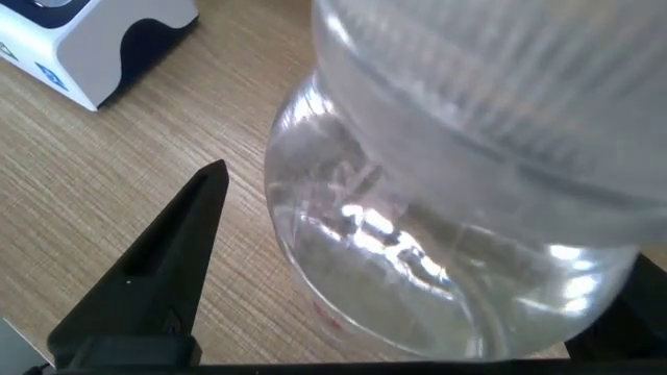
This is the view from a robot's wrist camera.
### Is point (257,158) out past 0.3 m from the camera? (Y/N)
N

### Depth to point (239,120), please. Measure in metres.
0.236

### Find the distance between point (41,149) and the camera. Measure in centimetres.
22.2

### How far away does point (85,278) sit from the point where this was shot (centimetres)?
19.4

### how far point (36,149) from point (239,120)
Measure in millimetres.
133

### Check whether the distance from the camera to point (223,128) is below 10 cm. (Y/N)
N

